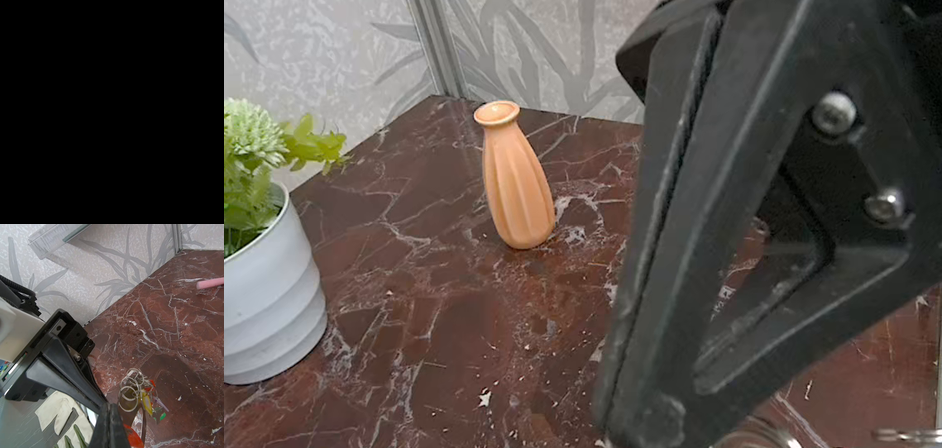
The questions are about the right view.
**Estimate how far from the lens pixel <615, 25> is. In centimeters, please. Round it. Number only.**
73

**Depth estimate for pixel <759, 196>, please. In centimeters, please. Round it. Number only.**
9

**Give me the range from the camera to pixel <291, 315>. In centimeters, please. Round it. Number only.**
47

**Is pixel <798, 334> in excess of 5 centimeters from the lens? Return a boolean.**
true

